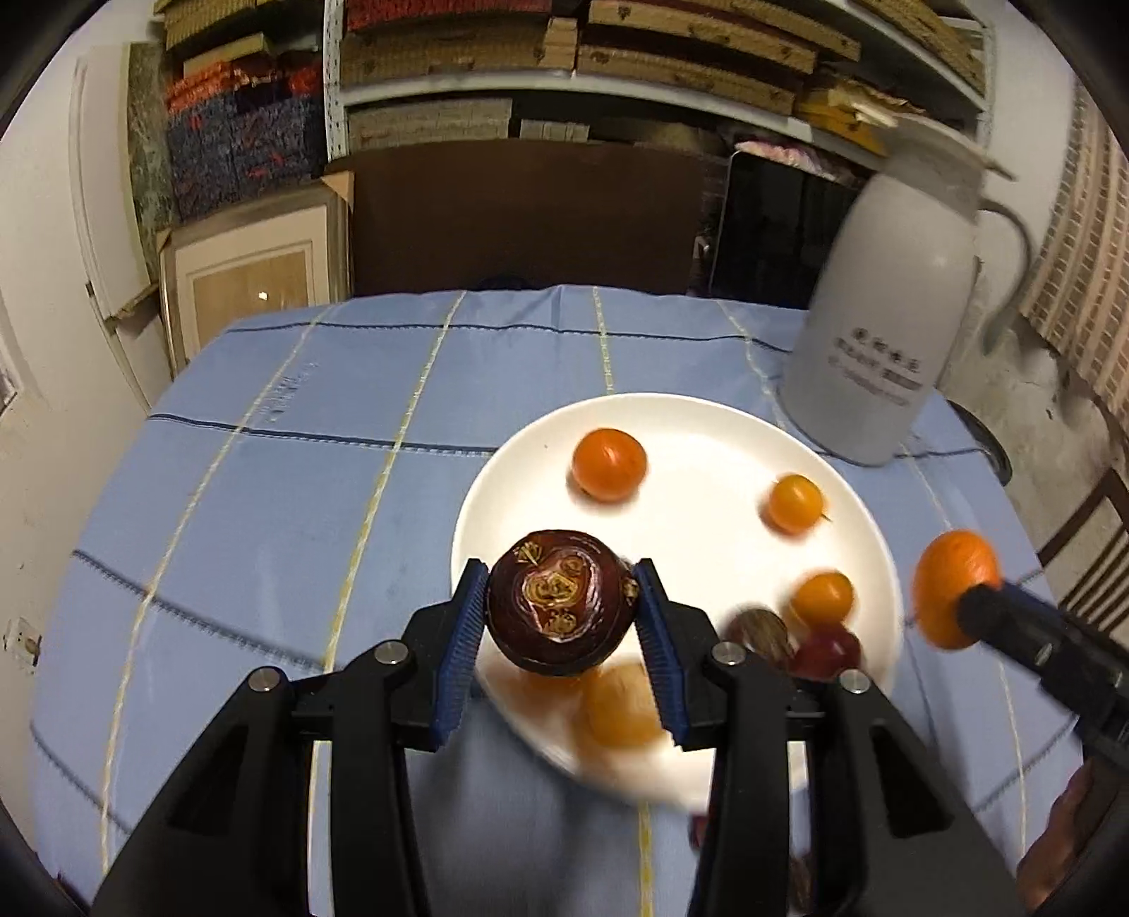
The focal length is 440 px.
Prompt: Horizontally in the image, is the dark brown chestnut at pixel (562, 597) on the left or the right of the small red tomato at pixel (829, 651)?
(a) left
(b) right
Response: a

Prompt: Does the dark brown chestnut lie farther from the camera than the white plate at pixel (715, 460), or closer to it?
(a) closer
(b) farther
Response: a

Prompt: Is the dark brown chestnut too wide for the jaws at an opening of 2 centimetres?
(a) No
(b) Yes
Response: b

Prompt: hey, quick one: if someone slid the small red tomato at pixel (829, 651) over to the white plate at pixel (715, 460), would it be getting closer to the camera or farther from it?
(a) closer
(b) farther
Response: b

Prompt: To reach the small red tomato at pixel (829, 651) in this image, which way should the white plate at pixel (715, 460) go vertically?
(a) down
(b) up
Response: a

